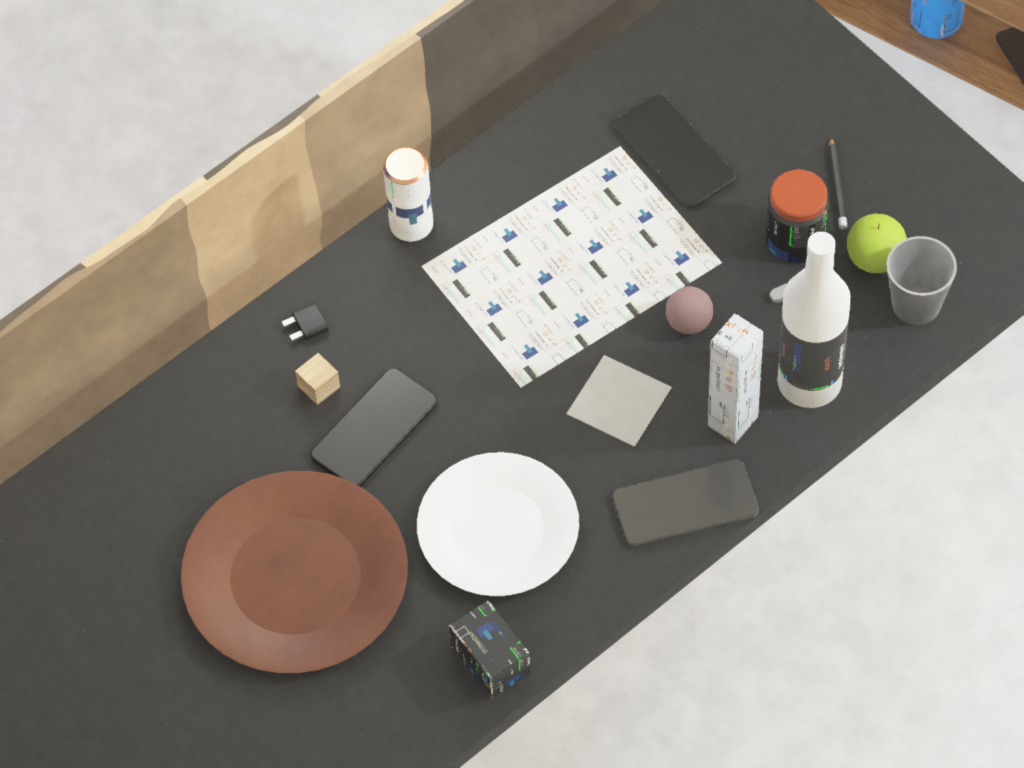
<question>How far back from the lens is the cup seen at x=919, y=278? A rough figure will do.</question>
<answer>4.1 m</answer>
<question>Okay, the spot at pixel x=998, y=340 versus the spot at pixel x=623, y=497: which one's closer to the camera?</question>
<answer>the spot at pixel x=623, y=497</answer>
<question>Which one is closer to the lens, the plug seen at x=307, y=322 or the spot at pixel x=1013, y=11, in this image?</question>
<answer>the plug seen at x=307, y=322</answer>
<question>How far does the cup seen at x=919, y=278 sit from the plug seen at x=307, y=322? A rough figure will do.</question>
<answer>0.7 m</answer>
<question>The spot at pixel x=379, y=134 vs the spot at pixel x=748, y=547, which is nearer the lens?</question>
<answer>the spot at pixel x=379, y=134</answer>
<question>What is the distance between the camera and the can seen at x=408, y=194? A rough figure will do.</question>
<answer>4.1 m</answer>
